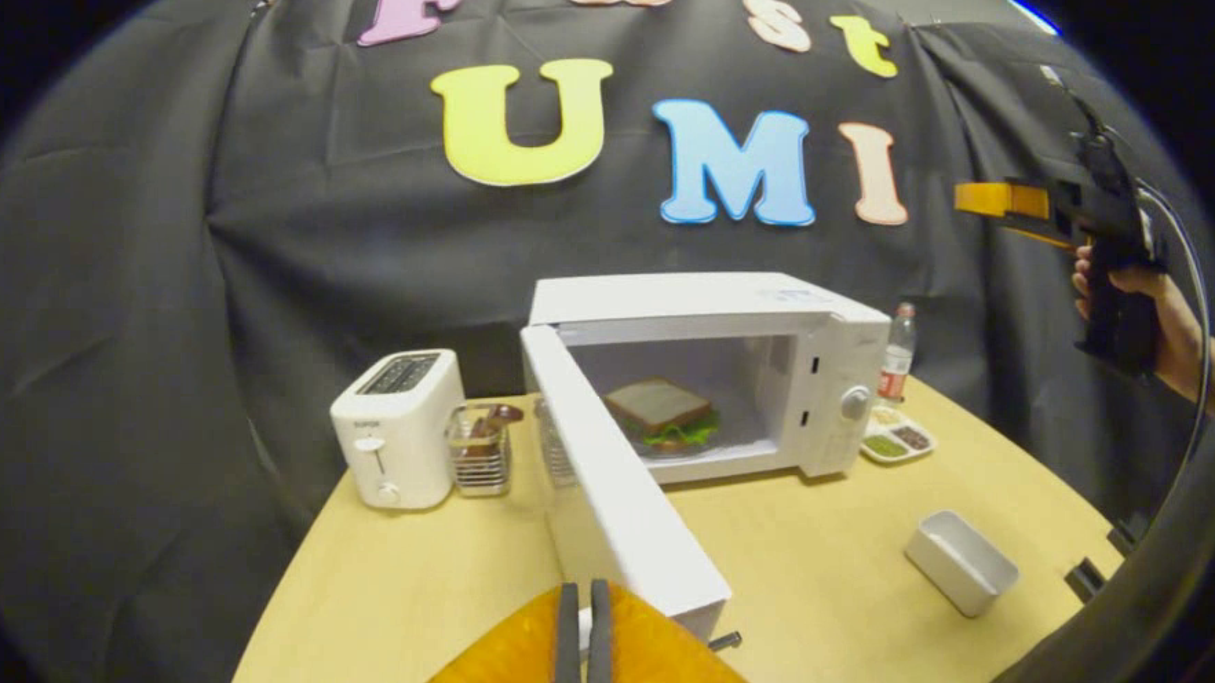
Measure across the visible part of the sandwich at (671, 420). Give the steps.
Actual size ~ 16.8 cm
Edges: (611, 391), (709, 439)
Size in pixels = sqrt((709 - 611)**2 + (439 - 391)**2) = 109 px
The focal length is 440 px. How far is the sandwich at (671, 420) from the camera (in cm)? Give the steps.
Distance = focal length * actual size / size in pixels = 440 * 16.8 / 109 = 67.8 cm
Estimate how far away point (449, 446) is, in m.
0.580
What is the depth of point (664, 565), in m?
0.149
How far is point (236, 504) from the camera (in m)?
0.666
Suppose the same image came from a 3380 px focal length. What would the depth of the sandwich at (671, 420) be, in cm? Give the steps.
Distance = focal length * actual size / size in pixels = 3380 * 16.8 / 109 = 521.0 cm
